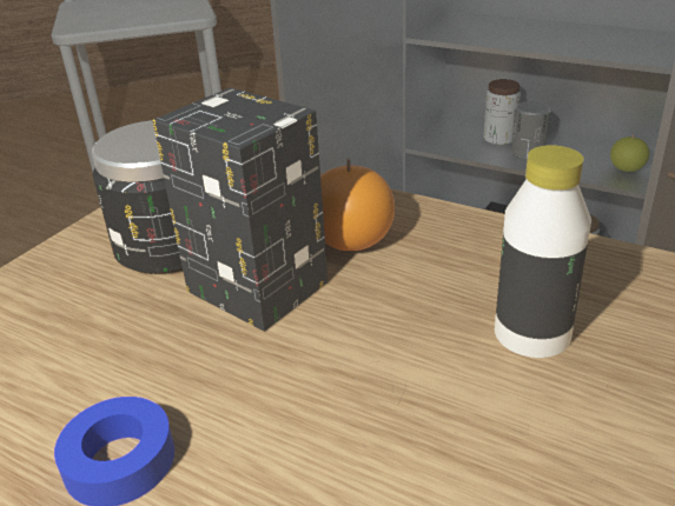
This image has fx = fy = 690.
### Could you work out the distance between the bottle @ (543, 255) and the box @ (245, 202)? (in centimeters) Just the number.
17.6

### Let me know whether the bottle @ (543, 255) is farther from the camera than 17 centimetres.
Yes.

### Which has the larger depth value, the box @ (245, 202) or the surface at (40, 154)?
surface at (40, 154)

